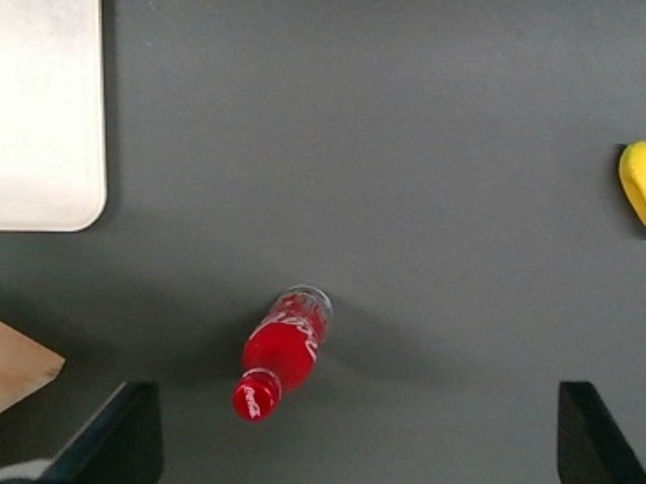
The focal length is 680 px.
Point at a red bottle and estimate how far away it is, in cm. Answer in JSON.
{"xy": [278, 356], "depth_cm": 47.1}
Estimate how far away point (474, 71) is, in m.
0.594
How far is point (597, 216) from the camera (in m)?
0.601
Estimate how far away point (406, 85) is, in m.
0.596
